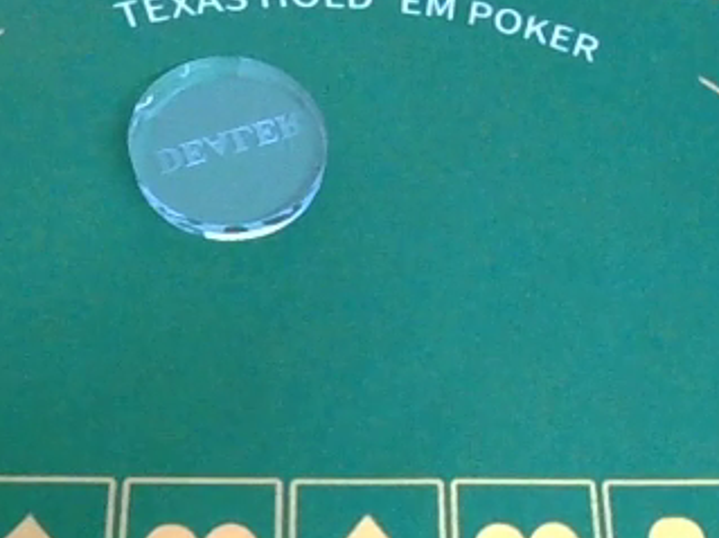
> Depth check: is the spot at pixel <627, 473> in front of the spot at pixel <224, 14> from the camera's point of view?
(a) No
(b) Yes
(b) Yes
> I want to know how far the spot at pixel <57, 327> is from the spot at pixel <627, 473>.
(a) 6.7 in
(b) 3.5 in
(c) 0.9 in
(d) 1.8 in
(a) 6.7 in
> Depth reading at the spot at pixel <303, 320>?
(a) 6.9 in
(b) 10.3 in
(c) 4.6 in
(b) 10.3 in
